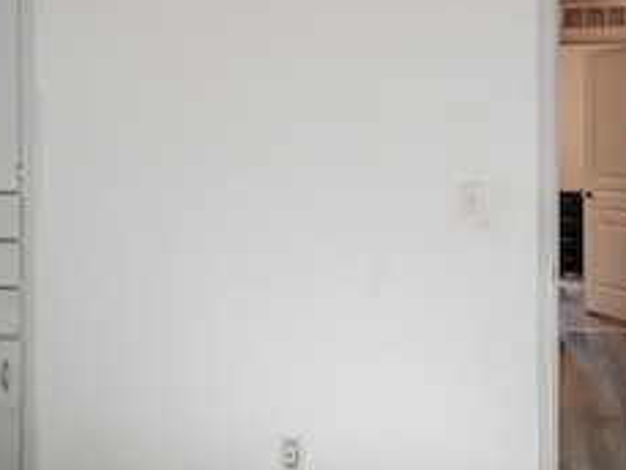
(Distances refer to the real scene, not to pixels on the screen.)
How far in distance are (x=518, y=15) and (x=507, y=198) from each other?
68 centimetres

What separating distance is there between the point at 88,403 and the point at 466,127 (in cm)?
183

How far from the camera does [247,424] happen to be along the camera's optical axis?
352 cm

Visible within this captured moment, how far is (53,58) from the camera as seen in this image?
139 inches

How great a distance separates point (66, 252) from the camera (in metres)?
3.62

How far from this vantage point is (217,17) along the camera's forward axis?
3357 millimetres

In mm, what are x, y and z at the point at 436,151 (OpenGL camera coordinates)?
(467, 315, -3208)

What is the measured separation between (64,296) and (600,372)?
3278 mm

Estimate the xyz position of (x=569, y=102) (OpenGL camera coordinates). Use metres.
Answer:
(2.46, 1.26, -7.92)

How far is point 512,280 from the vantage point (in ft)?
10.5

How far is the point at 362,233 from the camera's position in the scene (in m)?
3.32

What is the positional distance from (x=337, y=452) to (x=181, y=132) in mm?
1358

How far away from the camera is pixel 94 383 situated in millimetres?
3657

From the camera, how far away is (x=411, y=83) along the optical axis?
126 inches

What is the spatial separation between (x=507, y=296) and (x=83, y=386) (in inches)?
66.8

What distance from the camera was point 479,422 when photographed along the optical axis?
3.29 meters

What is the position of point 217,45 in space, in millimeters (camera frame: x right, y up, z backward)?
(-360, 741, -3368)

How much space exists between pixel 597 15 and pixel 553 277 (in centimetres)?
367
